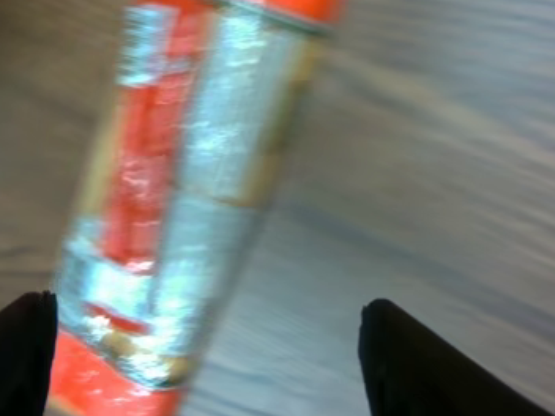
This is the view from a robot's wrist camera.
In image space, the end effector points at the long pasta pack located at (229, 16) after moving up.
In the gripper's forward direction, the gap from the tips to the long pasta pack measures 0.133 m.
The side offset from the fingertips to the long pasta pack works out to 0.008 m right.
